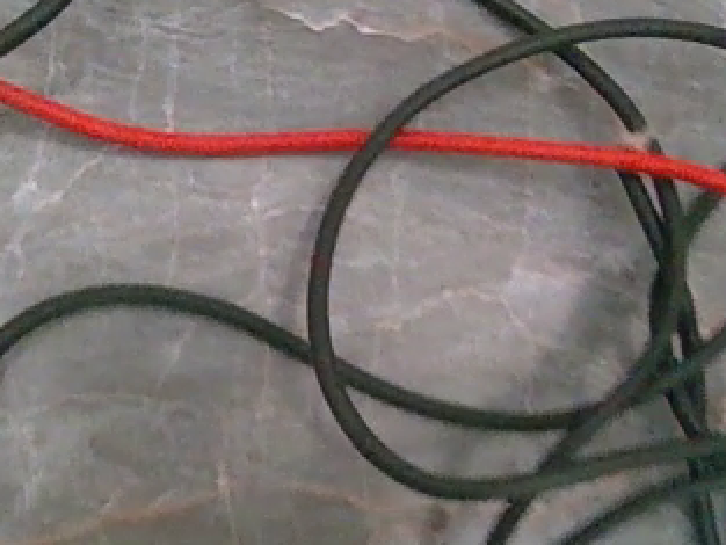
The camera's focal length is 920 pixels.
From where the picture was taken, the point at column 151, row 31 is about 14.6 cm away.
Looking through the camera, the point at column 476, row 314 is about 15.3 cm away.
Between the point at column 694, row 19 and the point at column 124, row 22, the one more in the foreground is the point at column 124, row 22.
